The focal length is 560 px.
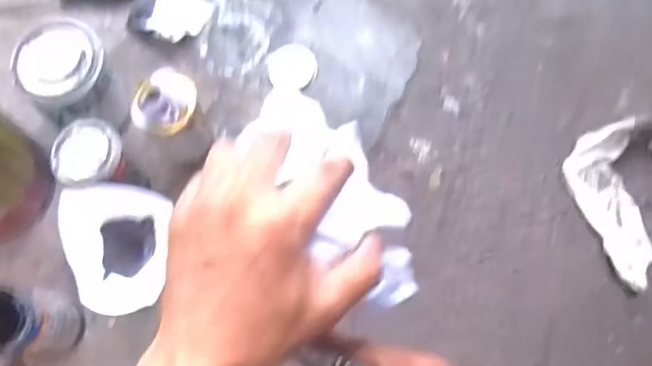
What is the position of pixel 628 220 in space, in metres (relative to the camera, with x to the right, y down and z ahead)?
(0.380, 0.048, 0.730)

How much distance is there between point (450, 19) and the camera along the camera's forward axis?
797 millimetres

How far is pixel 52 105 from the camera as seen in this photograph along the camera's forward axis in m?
0.59

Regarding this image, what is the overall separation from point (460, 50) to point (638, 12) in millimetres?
263

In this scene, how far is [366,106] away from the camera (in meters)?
0.75

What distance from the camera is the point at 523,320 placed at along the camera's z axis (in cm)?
69.6

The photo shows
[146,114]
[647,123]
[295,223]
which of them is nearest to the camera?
[295,223]

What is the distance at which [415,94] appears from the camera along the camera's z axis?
760mm

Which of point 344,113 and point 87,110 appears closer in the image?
point 87,110

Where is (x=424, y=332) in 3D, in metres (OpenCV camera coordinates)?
(0.119, 0.183, 0.694)

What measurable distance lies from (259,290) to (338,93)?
50.9 cm

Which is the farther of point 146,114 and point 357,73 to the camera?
point 357,73

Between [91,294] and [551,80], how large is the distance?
0.65 metres

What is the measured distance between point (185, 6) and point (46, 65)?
238 mm

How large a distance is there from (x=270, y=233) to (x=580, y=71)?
66.3 cm

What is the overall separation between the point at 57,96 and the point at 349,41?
1.282 ft

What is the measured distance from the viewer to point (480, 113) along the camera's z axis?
2.514 ft

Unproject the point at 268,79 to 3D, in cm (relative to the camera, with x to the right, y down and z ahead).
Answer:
(-7.8, -14.0, 75.3)

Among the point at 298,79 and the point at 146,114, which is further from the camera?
the point at 298,79

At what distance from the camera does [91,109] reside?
2.062 ft

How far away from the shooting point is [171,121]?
0.60 m

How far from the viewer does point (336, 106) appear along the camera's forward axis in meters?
0.75

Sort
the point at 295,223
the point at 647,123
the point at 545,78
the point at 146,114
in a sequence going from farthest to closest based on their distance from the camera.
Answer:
the point at 545,78, the point at 647,123, the point at 146,114, the point at 295,223
